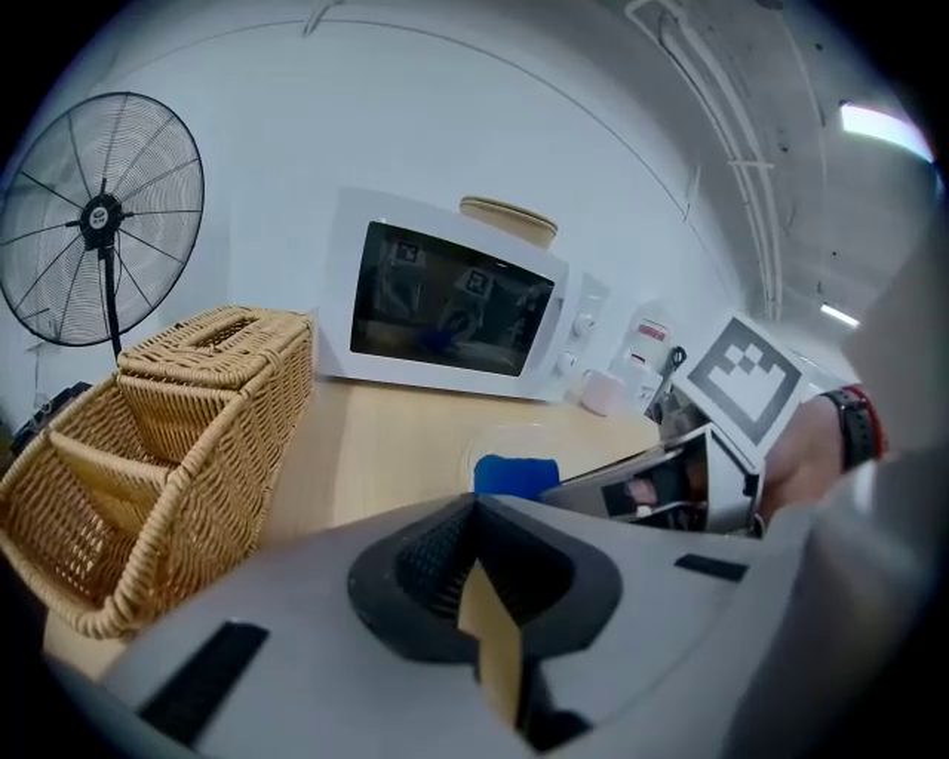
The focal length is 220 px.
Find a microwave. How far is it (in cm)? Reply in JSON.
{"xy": [433, 298], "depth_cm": 28.5}
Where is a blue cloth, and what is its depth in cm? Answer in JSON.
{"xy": [525, 478], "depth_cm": 16.2}
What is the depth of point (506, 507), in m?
0.09
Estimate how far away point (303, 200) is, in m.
0.61
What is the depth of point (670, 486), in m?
0.10
